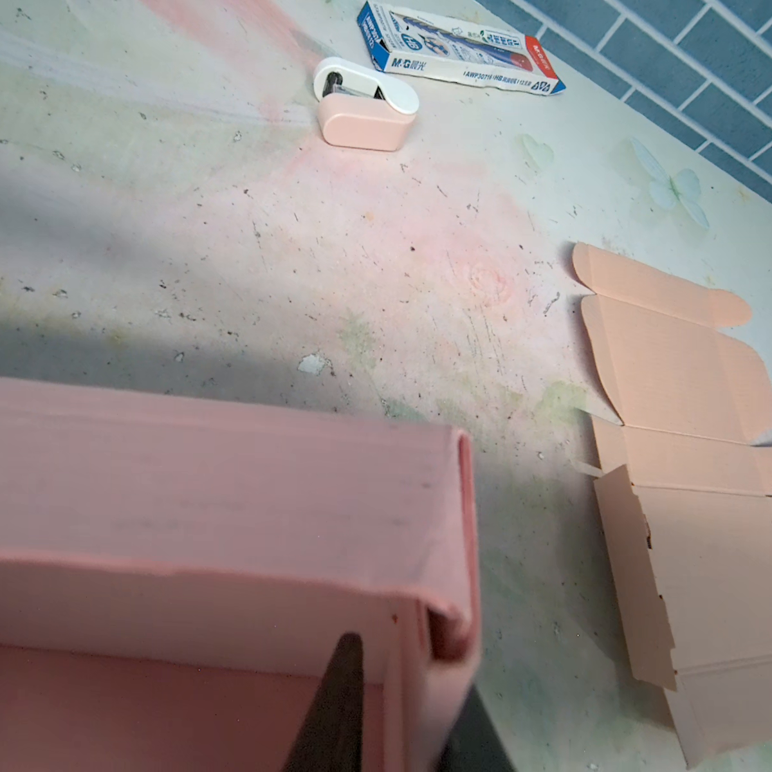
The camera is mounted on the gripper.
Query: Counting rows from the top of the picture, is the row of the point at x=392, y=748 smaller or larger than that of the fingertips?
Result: larger
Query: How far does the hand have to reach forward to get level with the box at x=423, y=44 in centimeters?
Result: 35.1 centimeters
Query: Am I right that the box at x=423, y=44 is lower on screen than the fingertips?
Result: no
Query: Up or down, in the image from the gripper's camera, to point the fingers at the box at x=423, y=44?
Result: up
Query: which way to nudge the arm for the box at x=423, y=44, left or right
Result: right
